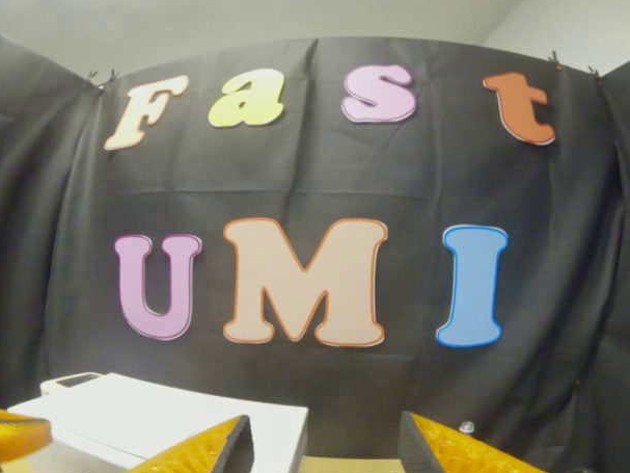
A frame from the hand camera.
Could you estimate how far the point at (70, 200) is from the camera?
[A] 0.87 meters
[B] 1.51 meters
A
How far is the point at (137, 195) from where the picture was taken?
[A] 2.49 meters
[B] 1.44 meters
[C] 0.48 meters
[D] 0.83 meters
D
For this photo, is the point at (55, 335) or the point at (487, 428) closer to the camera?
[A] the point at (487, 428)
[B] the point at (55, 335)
A
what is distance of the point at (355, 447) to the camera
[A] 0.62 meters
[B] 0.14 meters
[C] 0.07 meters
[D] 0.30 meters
A
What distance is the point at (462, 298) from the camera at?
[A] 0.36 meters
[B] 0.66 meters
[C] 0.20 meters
B
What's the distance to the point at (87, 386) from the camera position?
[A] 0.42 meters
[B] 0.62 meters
A
